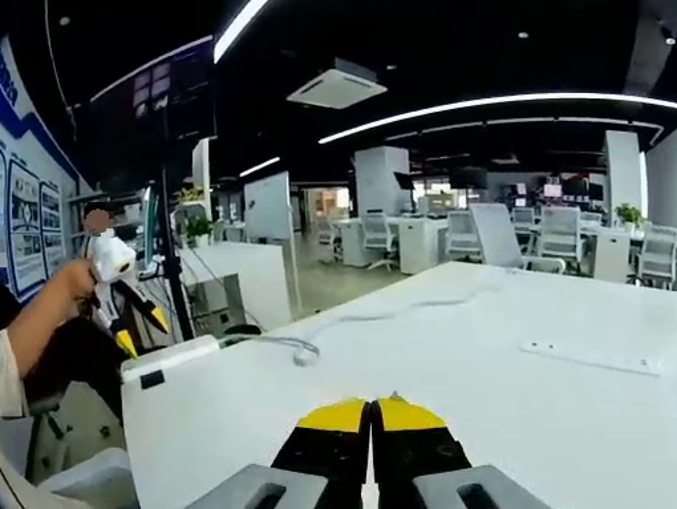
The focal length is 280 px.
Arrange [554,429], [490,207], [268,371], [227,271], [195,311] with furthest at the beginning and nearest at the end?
[195,311] > [227,271] > [490,207] > [268,371] > [554,429]

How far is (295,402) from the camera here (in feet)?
1.12

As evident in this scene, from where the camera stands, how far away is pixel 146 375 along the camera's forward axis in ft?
1.30

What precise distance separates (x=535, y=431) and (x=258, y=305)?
1.99 m

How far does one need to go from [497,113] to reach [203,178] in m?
4.65

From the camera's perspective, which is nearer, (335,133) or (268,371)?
(268,371)

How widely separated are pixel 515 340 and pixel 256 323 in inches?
74.51

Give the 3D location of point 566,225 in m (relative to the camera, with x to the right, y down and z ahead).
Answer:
(2.279, -0.344, 2.137)

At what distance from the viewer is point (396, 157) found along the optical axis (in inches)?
193.52

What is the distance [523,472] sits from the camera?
0.16 m

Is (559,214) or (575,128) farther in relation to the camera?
(575,128)

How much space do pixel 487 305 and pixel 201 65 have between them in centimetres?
106.3

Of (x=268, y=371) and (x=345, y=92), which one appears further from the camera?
(x=345, y=92)

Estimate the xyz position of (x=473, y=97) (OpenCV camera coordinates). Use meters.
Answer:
(1.795, -2.241, 3.138)

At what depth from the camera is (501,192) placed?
4.65 meters

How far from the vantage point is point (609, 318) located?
1.306 feet

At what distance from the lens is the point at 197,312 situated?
2.76 meters

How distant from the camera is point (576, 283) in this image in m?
0.66

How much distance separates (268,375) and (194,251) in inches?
99.92

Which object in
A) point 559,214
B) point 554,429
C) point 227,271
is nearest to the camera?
point 554,429

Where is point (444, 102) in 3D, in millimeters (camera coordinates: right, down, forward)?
(1468, -2254, 3461)

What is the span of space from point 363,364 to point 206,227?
297.4 cm

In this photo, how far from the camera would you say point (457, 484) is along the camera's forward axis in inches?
1.69
